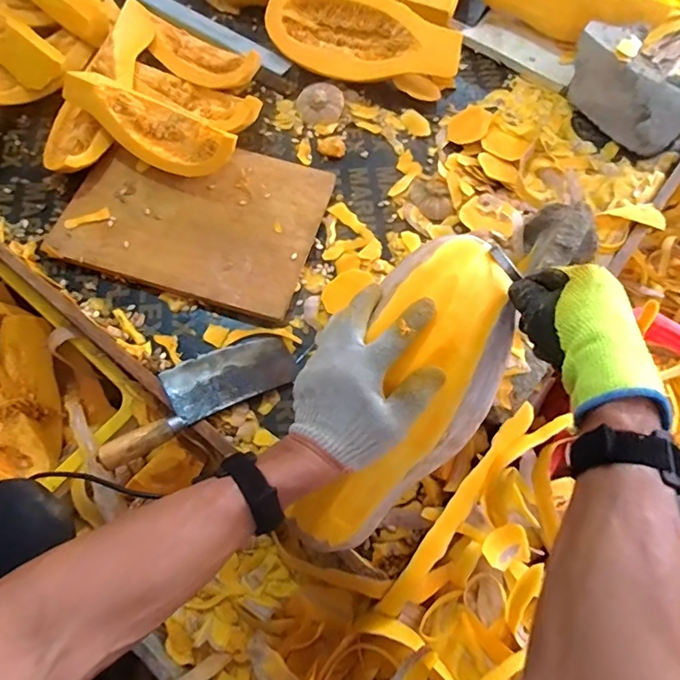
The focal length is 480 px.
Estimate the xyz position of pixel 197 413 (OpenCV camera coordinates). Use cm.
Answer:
(-18.1, 9.3, 61.0)

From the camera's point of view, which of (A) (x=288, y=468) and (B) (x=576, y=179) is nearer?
(A) (x=288, y=468)

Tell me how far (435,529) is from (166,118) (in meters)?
0.722

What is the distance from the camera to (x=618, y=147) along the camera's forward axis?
85.7cm

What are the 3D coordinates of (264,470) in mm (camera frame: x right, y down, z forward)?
(-63, 107, 397)

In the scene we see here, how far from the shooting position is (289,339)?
2.256ft

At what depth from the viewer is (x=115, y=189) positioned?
75.4 cm

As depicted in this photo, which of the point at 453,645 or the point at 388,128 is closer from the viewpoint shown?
the point at 453,645

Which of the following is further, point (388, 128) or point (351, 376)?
point (388, 128)

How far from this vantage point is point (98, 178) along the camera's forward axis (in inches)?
30.02

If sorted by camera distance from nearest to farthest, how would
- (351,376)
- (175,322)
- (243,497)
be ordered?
(243,497) → (351,376) → (175,322)

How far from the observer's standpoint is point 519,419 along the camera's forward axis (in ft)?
2.029

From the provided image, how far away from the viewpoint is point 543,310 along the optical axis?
39.5 centimetres

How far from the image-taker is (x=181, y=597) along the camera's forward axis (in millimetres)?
343

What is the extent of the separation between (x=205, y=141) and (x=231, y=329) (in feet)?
0.935

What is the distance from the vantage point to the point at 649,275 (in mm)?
1040

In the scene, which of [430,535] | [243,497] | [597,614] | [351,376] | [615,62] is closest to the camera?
[597,614]

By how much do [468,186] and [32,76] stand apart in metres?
0.766

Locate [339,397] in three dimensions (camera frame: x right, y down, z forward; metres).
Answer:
(0.000, 0.051, 0.423)

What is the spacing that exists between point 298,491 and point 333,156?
24.07 inches

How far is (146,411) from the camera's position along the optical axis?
654 millimetres

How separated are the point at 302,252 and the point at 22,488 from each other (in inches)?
17.95

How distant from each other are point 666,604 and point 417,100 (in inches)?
33.36
